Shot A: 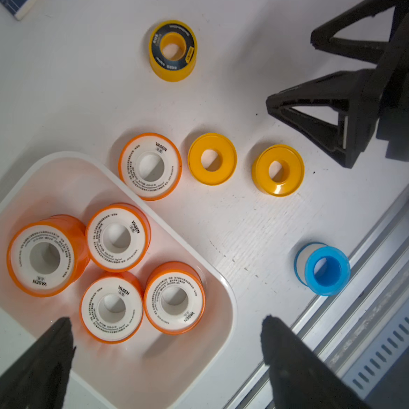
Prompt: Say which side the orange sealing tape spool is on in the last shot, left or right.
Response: left

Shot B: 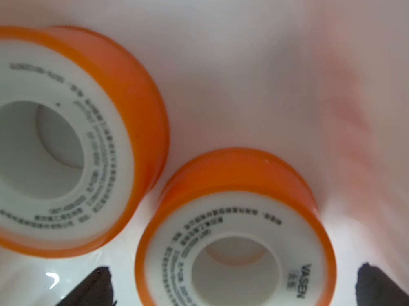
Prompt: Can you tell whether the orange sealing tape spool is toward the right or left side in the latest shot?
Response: left

